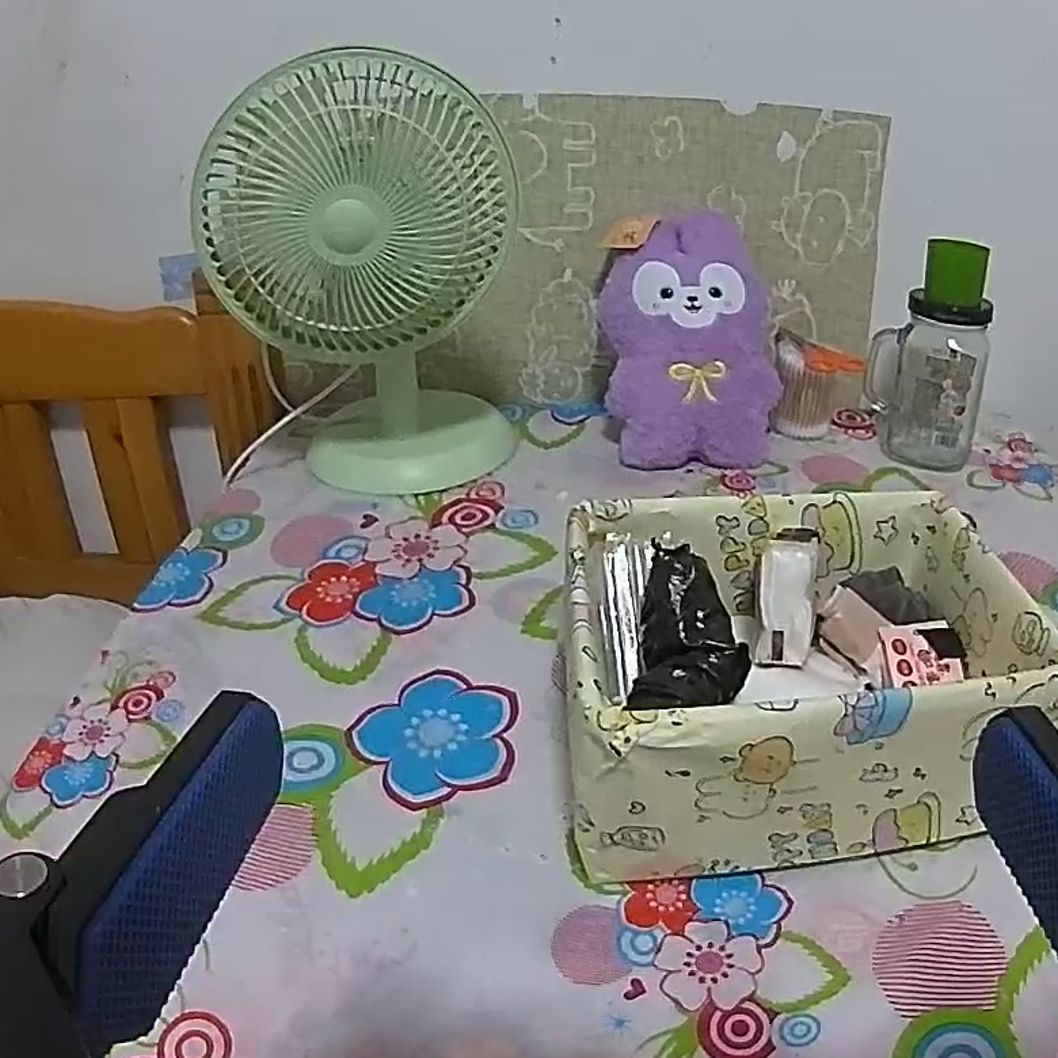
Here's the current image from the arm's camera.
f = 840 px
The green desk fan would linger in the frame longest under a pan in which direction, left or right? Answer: left
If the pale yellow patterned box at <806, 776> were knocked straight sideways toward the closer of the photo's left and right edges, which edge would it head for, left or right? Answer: right
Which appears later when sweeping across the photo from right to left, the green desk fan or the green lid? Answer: the green desk fan
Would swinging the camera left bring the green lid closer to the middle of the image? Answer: no
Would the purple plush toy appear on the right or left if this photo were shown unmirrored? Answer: right
